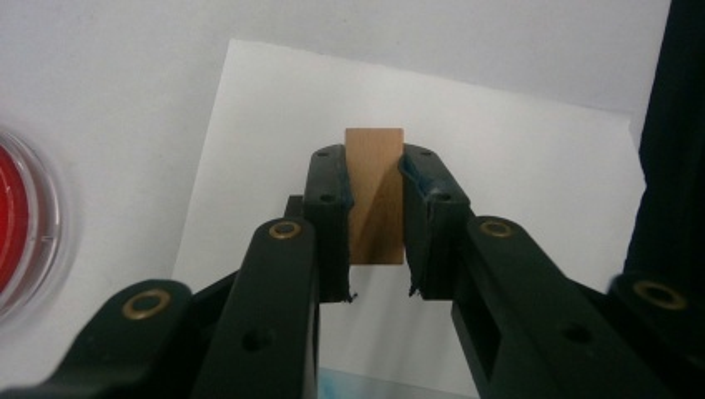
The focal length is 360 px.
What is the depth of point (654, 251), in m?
0.127
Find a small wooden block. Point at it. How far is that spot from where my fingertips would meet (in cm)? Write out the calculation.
Where the fingertips would meet: pixel (368, 184), depth ~ 10.8 cm
Small wooden block: pixel (373, 145), depth ~ 10.0 cm
Forward = object depth - fingertip depth = 10.0 - 10.8 = -0.8 cm
Right of the fingertips ~ 0.1 cm
Down from the fingertips ~ -1.0 cm
Total distance = sqrt(forward**2 + right**2 + down**2) = sqrt((-0.8)**2 + 0.1**2 + (-1.0)**2) = 1.3 cm
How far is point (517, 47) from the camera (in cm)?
13.6
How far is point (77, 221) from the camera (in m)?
0.131
